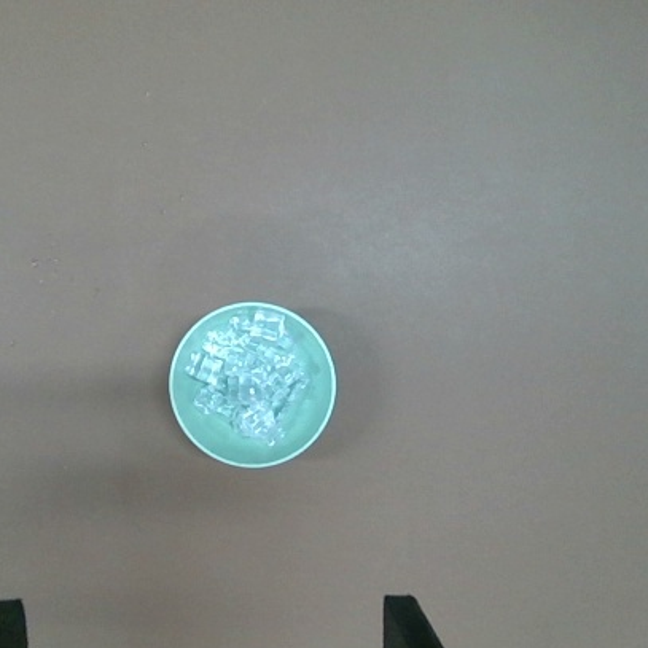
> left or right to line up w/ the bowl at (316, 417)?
Right.
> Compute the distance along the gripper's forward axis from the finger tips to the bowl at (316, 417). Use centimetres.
34.4 centimetres.
